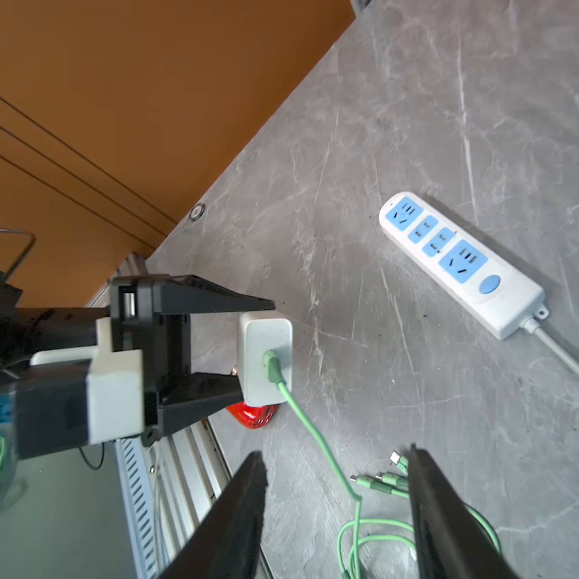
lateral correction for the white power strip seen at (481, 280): Right
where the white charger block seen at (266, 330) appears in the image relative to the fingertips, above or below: Above
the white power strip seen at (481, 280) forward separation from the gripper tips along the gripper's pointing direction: 20.5 cm
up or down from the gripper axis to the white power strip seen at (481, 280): Down
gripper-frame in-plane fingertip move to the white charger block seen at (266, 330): 4.8 cm left, then 3.2 cm down
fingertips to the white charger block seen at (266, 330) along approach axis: 11.3 cm
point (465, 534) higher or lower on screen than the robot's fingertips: Lower
